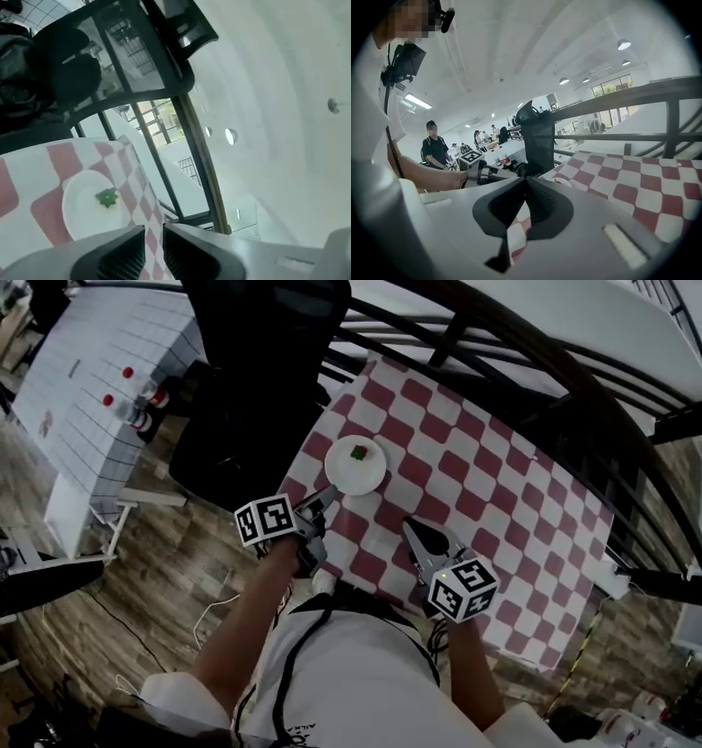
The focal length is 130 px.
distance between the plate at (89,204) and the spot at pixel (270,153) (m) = 4.500
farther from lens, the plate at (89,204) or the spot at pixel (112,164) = spot at pixel (112,164)
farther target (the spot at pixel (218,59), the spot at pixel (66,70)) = spot at pixel (218,59)
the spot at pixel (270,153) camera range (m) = 3.577
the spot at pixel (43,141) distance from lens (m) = 0.158
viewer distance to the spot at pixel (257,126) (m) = 3.975
